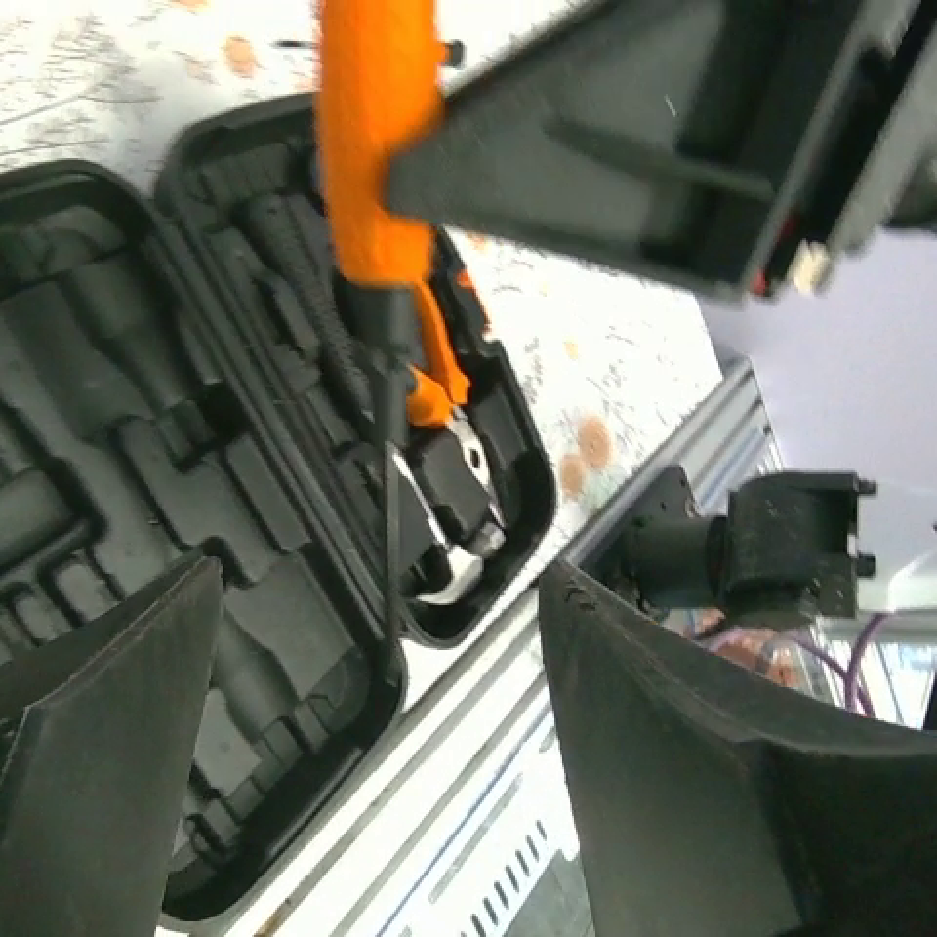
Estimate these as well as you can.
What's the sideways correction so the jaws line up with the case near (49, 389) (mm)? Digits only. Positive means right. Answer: -113
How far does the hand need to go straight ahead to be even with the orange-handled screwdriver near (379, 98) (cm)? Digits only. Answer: 7.2
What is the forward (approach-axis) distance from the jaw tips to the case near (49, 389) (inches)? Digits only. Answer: 4.2
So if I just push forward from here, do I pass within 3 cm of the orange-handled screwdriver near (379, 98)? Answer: No
